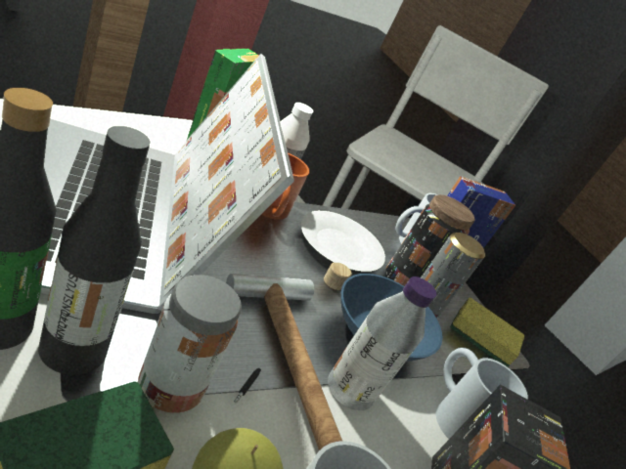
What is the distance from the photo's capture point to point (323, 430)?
51.0 cm

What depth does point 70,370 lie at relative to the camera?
1.537ft

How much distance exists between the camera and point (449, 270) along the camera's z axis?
710 millimetres

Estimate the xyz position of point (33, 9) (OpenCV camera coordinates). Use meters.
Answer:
(-1.406, -1.135, 2.665)

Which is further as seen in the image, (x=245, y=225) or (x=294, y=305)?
(x=294, y=305)

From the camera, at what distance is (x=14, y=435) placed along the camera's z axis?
0.384 meters

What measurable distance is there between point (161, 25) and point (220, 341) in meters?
3.263

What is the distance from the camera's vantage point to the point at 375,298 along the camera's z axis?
73.3cm

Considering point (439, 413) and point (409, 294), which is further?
point (439, 413)

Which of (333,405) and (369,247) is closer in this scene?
(333,405)

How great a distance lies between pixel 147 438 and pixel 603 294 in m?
2.078

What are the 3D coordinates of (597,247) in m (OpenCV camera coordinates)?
(1.714, 0.080, 3.193)

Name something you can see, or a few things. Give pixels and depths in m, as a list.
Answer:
- jar (189,342): 0.427 m
- sponge (488,332): 0.757 m

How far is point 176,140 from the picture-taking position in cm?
89.2

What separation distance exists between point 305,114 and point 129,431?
0.541 metres

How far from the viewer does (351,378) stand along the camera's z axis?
1.835 feet

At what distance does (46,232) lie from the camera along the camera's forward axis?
1.373 feet

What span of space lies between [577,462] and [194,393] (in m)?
1.603
